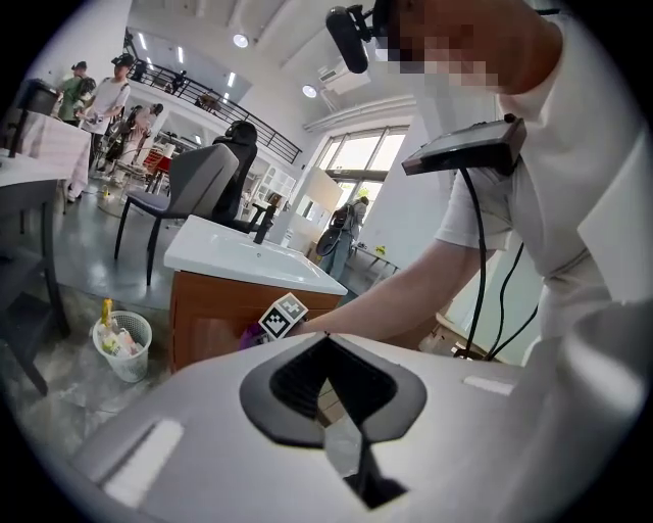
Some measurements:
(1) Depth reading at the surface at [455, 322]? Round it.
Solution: ~1.8 m
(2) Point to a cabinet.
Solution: [220, 323]
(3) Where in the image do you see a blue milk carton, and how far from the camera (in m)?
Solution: This image doesn't seem to have a blue milk carton in it.
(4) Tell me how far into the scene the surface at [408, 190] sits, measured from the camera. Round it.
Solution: ~2.6 m
